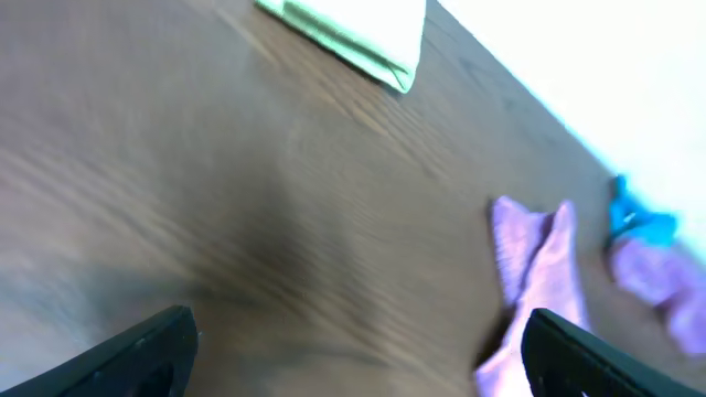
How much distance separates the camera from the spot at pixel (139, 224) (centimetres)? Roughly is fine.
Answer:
approx. 19 cm
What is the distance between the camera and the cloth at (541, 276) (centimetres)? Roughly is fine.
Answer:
approx. 37 cm
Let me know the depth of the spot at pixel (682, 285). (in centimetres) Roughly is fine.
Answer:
approx. 56 cm
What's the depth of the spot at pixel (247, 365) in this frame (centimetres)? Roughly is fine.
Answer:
approx. 19 cm
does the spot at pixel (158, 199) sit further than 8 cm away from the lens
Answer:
yes
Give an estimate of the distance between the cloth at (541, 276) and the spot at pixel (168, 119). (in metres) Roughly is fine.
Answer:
approx. 0.37 m
